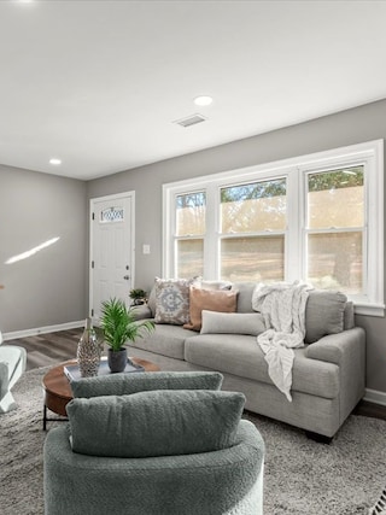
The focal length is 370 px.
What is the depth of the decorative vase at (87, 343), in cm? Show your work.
Edge pixels: (89, 317), (89, 377)
Physical size: about 39.8 cm
Apparent size = 377 - 317 = 60 px
Distance = focal length * physical size / apparent size = 370 * 39.8 / 60 = 245.4 cm
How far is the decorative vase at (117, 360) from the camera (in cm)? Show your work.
Edge pixels: (117, 348), (117, 373)
Physical size: about 16.5 cm
Apparent size = 373 - 348 = 25 px
Distance = focal length * physical size / apparent size = 370 * 16.5 / 25 = 244.2 cm
